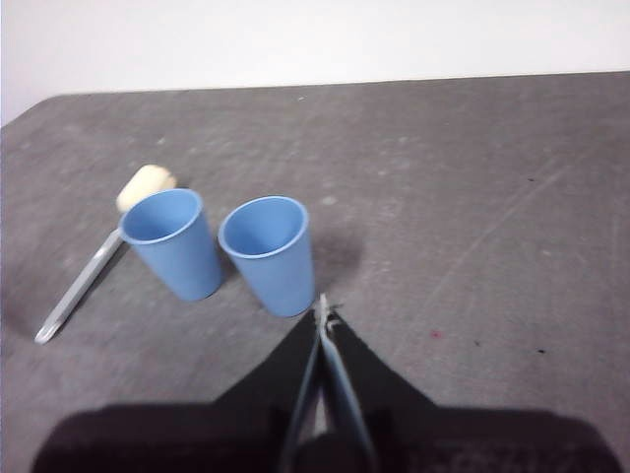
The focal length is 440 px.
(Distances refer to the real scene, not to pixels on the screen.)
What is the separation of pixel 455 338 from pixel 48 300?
18.32 inches

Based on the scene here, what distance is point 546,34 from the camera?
0.661 m

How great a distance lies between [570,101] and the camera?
2.100ft

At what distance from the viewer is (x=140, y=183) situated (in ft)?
1.983

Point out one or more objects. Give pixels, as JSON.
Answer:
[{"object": "cup", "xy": [269, 251]}]

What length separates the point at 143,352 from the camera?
0.457m

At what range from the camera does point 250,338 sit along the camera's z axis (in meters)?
0.447

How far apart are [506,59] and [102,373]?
0.705 metres

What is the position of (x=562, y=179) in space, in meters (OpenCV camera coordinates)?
(0.284, -0.065, 0.528)

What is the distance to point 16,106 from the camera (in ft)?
3.387

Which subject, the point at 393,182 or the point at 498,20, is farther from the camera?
the point at 498,20

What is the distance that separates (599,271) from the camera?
431 millimetres

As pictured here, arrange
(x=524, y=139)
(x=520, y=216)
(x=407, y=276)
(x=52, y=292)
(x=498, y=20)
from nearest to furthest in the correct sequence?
(x=407, y=276), (x=520, y=216), (x=52, y=292), (x=524, y=139), (x=498, y=20)

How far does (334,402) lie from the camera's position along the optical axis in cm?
10.2

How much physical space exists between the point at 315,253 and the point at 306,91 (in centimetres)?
40.7

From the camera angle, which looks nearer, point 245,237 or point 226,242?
point 226,242

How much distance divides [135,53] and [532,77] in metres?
0.715

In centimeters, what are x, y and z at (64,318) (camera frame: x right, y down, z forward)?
(-29.2, 9.5, 50.4)
